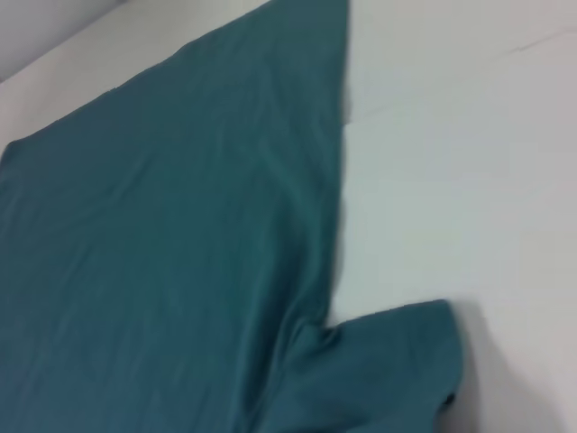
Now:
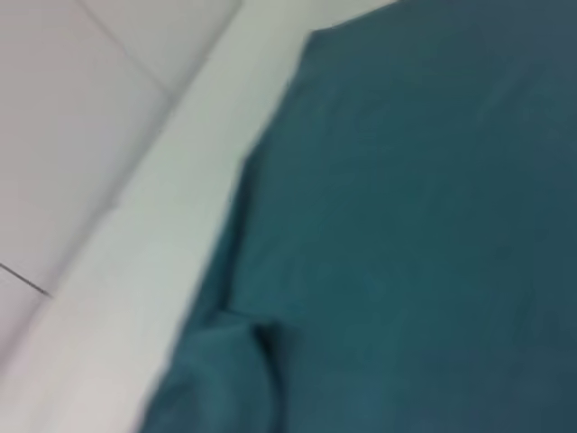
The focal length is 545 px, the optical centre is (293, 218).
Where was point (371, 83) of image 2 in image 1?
[50, 176]
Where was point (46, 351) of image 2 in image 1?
out of view
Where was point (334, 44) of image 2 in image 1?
[27, 148]
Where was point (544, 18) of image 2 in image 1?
[166, 107]
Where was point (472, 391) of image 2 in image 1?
[85, 403]
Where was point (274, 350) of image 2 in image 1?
out of view
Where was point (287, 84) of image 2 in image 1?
out of view
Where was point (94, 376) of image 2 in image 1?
out of view
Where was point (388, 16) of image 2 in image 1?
[69, 119]
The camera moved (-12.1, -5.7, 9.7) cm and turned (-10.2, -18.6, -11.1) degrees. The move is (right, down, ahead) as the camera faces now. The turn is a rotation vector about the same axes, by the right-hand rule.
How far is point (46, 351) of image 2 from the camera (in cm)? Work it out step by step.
Match in image 1: out of view, so can't triangulate
Depth by eye: about 67.9 cm
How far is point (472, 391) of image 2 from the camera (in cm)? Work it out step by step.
Match in image 1: (85, 403)
Lens distortion: small
Corrected for the turn = (85, 403) rotated by (10.2, 18.6, 11.1) degrees = (256, 268)
Parallax in x = 256 - 472 = -216 px
Pixels from centre = 256 - 293 = -37 px
Depth = (focal length * move right - pixels from centre * move ahead) / parallax = (545 * (-12.1) - (-37) * 9.7) / (-216) = (-6594.5 - (-358.9)) / (-216) = -6235.6 / (-216) = 28.9 cm
